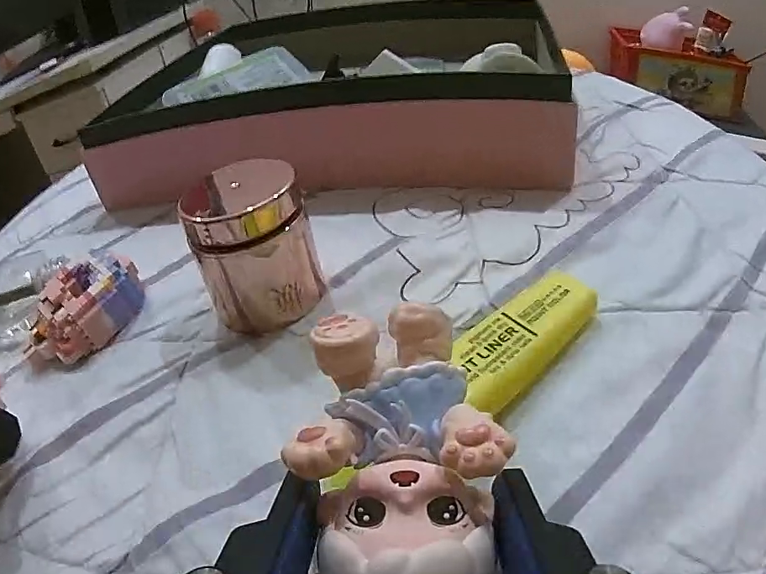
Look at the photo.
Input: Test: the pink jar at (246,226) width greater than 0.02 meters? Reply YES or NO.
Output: YES
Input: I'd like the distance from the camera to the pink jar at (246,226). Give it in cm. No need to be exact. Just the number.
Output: 16
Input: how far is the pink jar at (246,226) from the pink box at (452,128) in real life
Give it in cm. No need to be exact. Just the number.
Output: 11
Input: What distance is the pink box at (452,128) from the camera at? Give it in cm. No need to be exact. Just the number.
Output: 22
